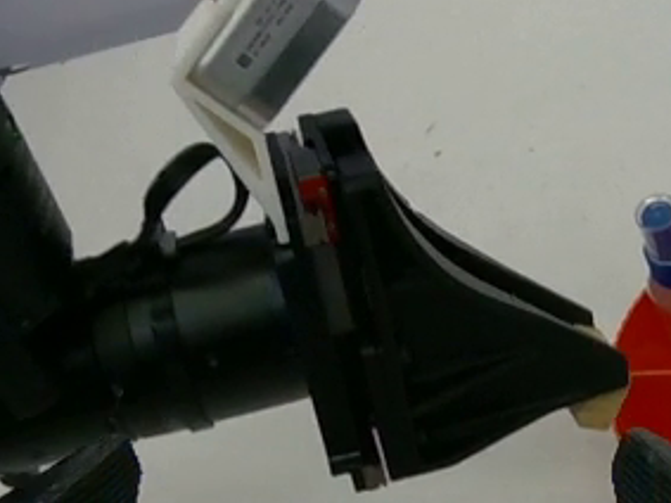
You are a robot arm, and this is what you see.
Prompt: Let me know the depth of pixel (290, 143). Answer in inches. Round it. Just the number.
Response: 11

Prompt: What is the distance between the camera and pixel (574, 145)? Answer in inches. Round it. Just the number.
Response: 24

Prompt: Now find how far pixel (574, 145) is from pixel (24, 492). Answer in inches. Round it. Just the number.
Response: 21

